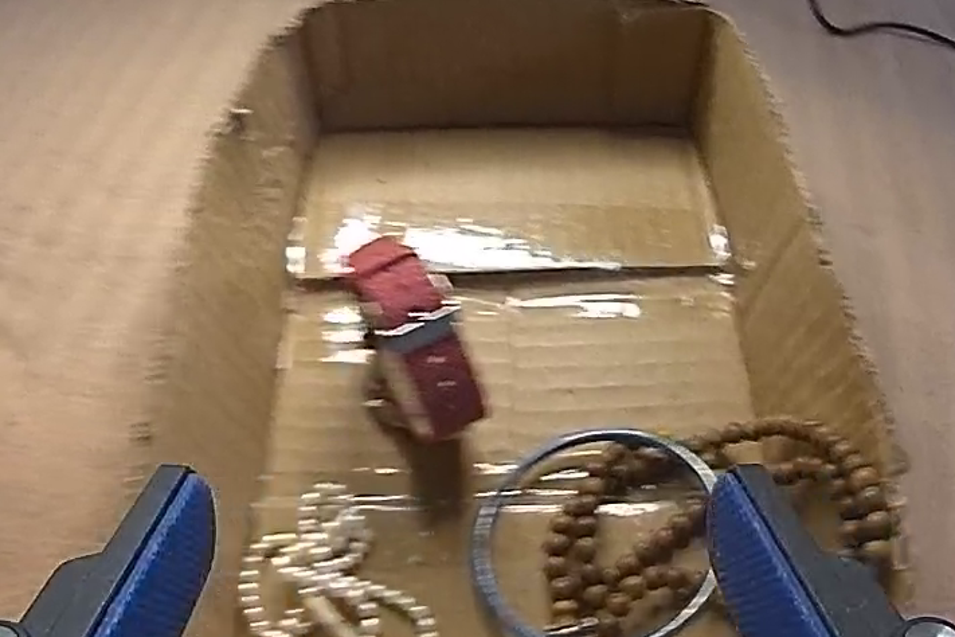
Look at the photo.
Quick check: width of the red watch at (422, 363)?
About 2.3 cm.
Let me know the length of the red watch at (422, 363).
About 5.7 cm.
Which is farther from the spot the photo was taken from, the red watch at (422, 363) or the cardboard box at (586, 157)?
The cardboard box.
